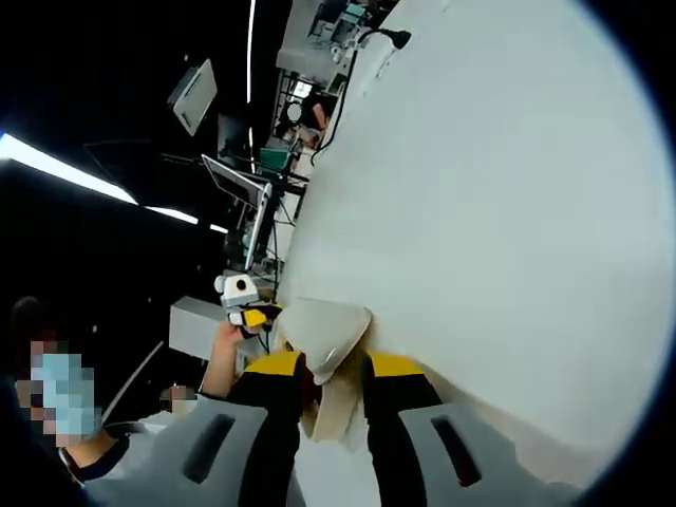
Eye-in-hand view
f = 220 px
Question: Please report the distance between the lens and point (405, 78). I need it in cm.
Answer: about 18.7 cm

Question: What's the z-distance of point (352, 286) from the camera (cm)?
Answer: about 18.1 cm

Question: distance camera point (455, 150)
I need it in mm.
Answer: about 100 mm

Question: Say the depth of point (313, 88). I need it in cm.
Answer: about 436.9 cm

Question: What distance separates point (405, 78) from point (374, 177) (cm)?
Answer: about 13.6 cm

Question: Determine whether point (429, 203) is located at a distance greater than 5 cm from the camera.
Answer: yep

